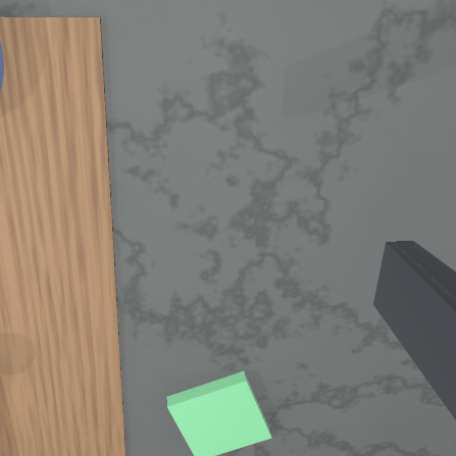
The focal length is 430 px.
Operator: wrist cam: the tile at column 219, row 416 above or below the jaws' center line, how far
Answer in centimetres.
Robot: down 14.0 centimetres
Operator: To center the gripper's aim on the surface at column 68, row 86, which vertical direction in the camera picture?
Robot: up
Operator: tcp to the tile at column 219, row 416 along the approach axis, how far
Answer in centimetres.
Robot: 8.5 centimetres
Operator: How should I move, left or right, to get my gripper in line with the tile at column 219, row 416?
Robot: right
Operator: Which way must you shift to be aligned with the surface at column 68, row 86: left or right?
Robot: left
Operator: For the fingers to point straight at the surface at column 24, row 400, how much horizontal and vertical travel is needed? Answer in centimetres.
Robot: left 8.5 centimetres and down 13.0 centimetres
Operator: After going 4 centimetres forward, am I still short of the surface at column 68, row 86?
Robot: yes
